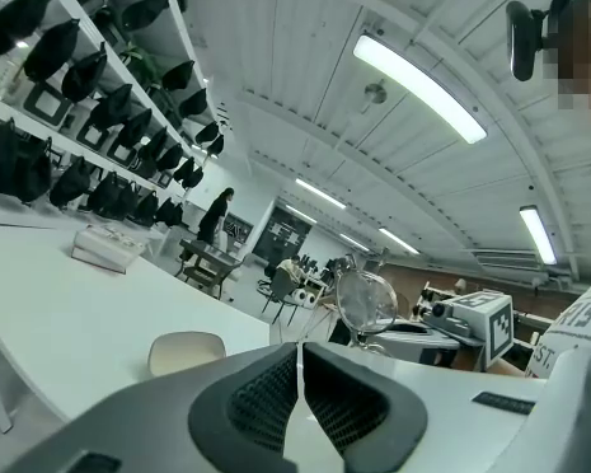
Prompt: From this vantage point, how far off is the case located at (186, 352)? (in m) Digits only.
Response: 0.29

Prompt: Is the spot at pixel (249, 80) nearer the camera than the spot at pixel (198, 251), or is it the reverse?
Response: spot at pixel (198, 251)

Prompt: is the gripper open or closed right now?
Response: it looks nearly closed

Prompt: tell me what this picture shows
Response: it's a tilted wide-angle view from a gripper over a white table in a big workshop-like room, with shelves of black bags on the left and people in the background.

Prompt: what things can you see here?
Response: there are white tables, chairs, a round clear disc on a stand, a white box with a black and white marker, black bags on shelves, ceiling lights and a few people.

